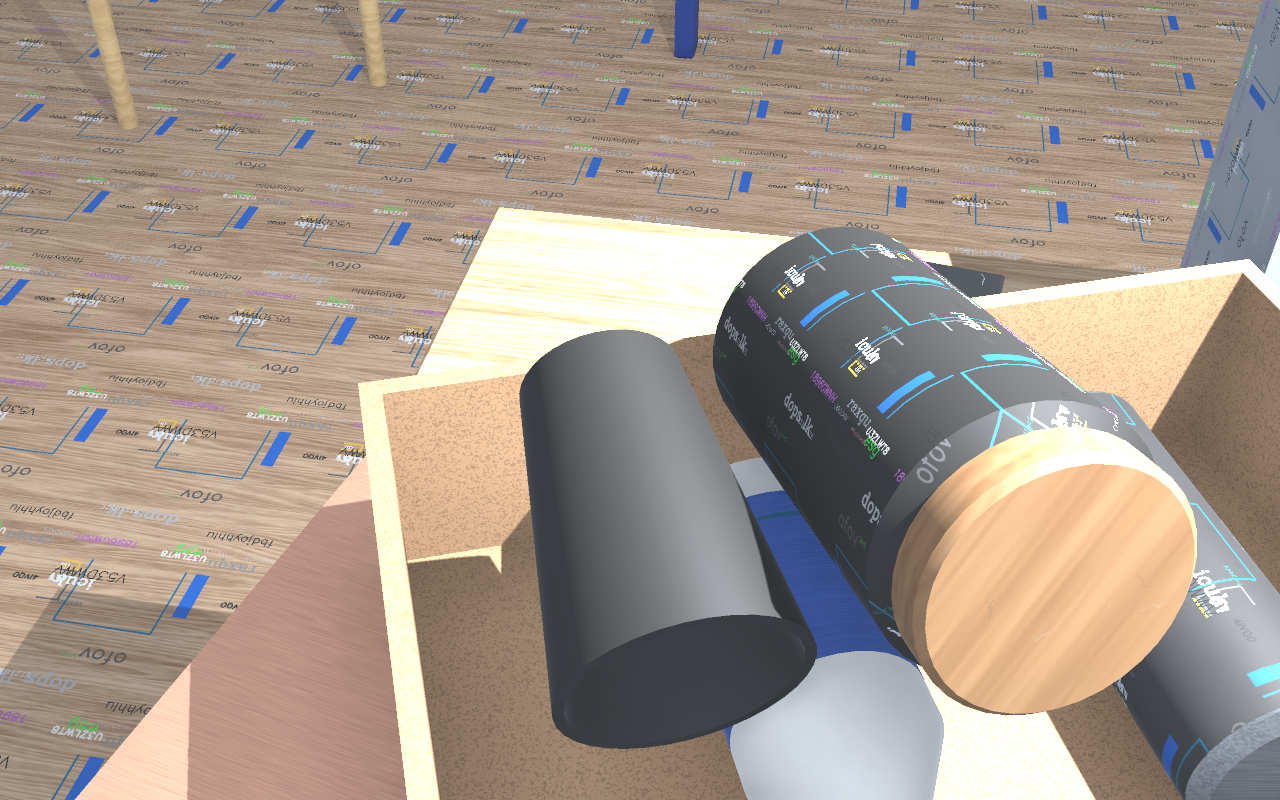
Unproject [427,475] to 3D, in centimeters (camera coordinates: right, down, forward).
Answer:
(-6.7, 2.4, 43.4)

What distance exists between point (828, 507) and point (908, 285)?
0.226ft

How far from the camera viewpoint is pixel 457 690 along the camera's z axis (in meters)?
0.415

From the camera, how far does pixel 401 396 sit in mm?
412

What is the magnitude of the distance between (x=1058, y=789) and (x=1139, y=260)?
152.6 centimetres

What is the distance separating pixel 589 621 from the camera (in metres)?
0.313

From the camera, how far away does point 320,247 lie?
1805 millimetres

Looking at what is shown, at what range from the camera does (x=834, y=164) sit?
197.4cm

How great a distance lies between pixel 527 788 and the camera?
1.274 ft

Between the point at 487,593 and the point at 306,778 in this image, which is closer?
the point at 306,778

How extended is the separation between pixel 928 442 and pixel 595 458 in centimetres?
8.6

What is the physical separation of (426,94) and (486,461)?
179.2 cm

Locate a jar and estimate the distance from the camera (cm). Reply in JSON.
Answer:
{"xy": [954, 474], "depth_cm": 28.7}

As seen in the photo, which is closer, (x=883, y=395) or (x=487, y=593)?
(x=883, y=395)

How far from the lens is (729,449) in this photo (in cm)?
45.7

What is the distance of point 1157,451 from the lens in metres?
0.423

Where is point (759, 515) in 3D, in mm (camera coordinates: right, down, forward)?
(34, 33, 394)

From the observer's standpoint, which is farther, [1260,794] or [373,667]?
[373,667]
